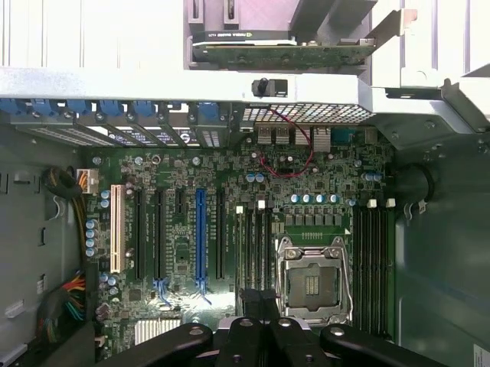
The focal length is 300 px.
the spot at pixel (173,77) distance from viewpoint ... 16.3 centimetres.
the spot at pixel (274,264) z distance from camera ... 31.6 centimetres.
depth separation the spot at pixel (196,329) to the socket seen at (313,278) ... 22.4 centimetres.
the spot at pixel (433,230) depth ... 27.2 centimetres.
camera depth of the spot at pixel (218,165) ... 31.5 centimetres.
distance camera to the spot at pixel (287,158) ... 31.7 centimetres.
depth at the spot at pixel (398,237) ... 32.4 centimetres.
distance the spot at pixel (398,237) to the socket seen at (313,278) ... 10.3 centimetres.
